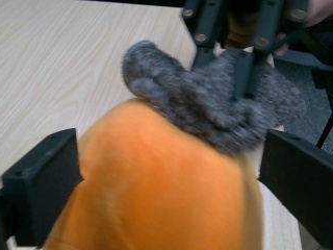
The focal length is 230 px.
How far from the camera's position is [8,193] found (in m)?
0.06

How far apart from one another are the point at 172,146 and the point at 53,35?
34.1 cm

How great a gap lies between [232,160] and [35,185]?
9.4cm

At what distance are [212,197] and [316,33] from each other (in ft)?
0.94

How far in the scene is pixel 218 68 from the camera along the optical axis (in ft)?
0.42

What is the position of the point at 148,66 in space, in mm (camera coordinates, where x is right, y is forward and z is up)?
(-11, 136, 36)

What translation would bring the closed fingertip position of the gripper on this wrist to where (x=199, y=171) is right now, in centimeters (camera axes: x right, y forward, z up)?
(1.5, 0.2, -1.6)

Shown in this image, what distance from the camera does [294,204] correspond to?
8.2 cm

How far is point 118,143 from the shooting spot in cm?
12.2

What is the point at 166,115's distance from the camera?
12.8 centimetres

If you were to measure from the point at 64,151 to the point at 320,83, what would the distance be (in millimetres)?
1522

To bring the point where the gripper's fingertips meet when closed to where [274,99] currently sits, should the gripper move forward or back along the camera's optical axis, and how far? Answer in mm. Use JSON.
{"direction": "forward", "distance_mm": 50}

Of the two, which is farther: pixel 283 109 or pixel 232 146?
pixel 283 109

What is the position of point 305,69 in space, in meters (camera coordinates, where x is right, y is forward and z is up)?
(0.810, 1.379, 0.327)

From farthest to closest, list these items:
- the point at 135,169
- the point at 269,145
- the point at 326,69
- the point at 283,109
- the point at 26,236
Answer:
the point at 326,69, the point at 283,109, the point at 135,169, the point at 269,145, the point at 26,236

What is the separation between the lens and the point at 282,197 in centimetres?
8.7

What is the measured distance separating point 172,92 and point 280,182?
6.8cm

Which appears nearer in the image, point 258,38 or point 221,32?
point 258,38

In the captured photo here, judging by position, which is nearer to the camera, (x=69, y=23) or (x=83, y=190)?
(x=83, y=190)

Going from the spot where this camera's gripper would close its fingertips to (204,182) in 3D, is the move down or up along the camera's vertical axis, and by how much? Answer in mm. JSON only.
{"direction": "down", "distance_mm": 21}

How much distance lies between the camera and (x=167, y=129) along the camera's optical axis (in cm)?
12.5

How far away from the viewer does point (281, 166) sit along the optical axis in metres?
0.09

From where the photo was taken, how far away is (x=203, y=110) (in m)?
0.12

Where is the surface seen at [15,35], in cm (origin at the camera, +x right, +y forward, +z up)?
(-25.2, 35.5, 14.8)

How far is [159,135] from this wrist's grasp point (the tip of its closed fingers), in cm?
1.0

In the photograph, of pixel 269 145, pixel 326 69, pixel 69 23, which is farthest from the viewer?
pixel 326 69

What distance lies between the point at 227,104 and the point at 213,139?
0.064 feet
